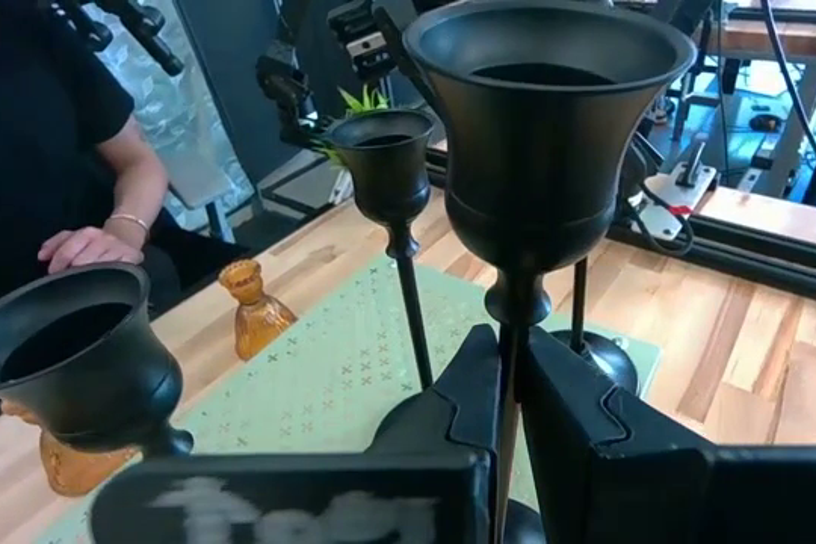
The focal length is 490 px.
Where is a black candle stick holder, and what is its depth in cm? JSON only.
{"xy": [85, 367], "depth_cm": 8.1}
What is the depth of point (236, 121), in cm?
245.2
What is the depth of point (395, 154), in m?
0.14
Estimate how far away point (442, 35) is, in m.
0.09
